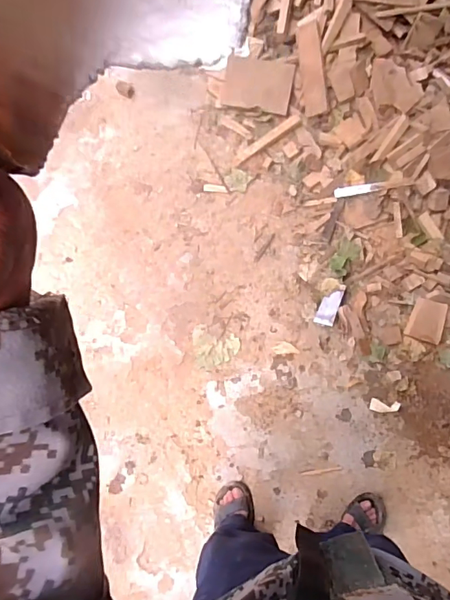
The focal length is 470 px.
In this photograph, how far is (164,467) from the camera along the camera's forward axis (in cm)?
139.0

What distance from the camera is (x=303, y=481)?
1.310 meters

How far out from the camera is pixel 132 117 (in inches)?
71.08

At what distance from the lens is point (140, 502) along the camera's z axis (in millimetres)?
1371

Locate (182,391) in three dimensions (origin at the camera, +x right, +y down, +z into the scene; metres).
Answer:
(-0.121, 0.295, 1.461)

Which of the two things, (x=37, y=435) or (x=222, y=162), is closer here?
(x=37, y=435)

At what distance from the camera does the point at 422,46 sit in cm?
156.3

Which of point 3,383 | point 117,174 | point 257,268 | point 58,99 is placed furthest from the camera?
point 117,174

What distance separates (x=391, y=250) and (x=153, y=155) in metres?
0.871

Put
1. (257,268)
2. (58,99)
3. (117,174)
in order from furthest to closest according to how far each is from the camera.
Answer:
1. (117,174)
2. (257,268)
3. (58,99)

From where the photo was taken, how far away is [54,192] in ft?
5.747

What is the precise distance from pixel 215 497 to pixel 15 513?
1171 mm

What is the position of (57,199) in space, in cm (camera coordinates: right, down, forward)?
(-54.8, -31.9, 174.8)

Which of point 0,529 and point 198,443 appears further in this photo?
point 198,443

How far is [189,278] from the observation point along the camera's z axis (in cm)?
157.7

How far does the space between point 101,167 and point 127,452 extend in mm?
967

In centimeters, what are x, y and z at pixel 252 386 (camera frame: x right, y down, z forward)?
(9.2, 27.4, 142.8)

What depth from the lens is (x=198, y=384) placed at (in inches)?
57.50

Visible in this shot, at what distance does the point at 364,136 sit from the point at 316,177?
7.53 inches

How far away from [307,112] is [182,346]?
0.870 meters

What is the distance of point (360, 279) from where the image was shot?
1.452 m

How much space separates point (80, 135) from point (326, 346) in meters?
1.129

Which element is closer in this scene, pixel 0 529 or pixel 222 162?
pixel 0 529
